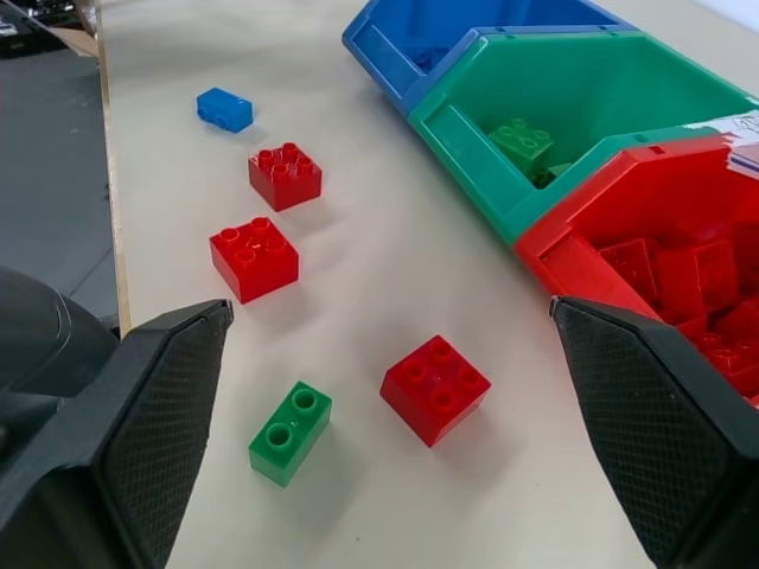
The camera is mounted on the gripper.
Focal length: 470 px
[request] how wide would u say the small blue block at (222, 109) is
[reply] about 0.024 metres
[request] Set the gripper width for the red block at (433, 388): how wide is it?
[reply] about 0.034 metres
[request] Who's closer to the camera, the small blue block at (222, 109) or the red block at (433, 388)?
[reply] the red block
[request] Give an estimate of the overall length of the small blue block at (222, 109).
[reply] about 0.038 metres
[request] Measure the straight-line distance from the red block at (433, 388) to the small blue block at (222, 109).
[reply] about 0.234 metres
